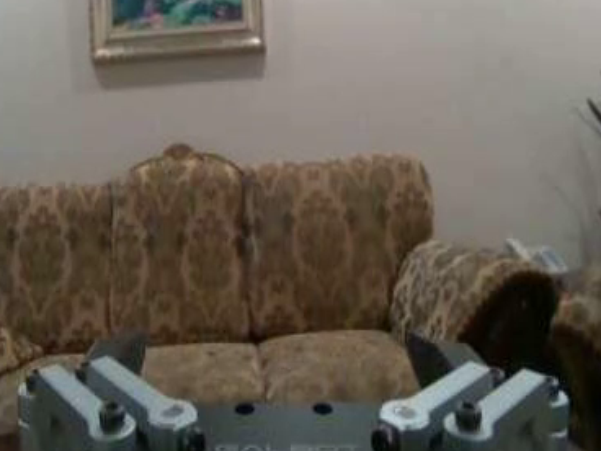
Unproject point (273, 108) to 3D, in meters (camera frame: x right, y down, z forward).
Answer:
(-0.128, -0.402, 2.411)

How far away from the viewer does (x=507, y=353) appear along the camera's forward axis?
1.582 meters

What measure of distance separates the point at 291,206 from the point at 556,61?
1.406 m

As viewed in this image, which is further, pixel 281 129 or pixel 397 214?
pixel 281 129

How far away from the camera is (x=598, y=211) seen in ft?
8.611

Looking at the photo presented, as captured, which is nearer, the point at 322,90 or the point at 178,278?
the point at 178,278

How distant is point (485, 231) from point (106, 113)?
177.3 centimetres

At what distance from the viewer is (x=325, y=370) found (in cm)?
158.0

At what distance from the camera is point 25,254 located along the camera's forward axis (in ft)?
6.436

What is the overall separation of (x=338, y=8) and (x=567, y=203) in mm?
1259

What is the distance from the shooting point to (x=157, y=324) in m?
1.973

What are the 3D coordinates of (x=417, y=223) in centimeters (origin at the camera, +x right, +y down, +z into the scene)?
(44.9, -1.2, 214.9)

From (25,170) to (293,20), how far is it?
1.318 meters

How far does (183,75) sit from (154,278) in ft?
2.456

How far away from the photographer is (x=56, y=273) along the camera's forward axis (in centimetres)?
196.8

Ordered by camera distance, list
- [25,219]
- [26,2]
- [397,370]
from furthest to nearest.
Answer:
1. [26,2]
2. [25,219]
3. [397,370]

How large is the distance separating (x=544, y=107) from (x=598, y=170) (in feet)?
1.116

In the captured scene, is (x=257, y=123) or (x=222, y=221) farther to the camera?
(x=257, y=123)

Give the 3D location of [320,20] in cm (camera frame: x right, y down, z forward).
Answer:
(8.9, -70.9, 242.1)

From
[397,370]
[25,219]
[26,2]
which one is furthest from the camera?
[26,2]

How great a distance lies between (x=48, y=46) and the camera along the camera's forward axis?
2264mm

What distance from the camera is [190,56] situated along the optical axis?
235.3 cm

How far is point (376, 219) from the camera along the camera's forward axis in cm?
212.1
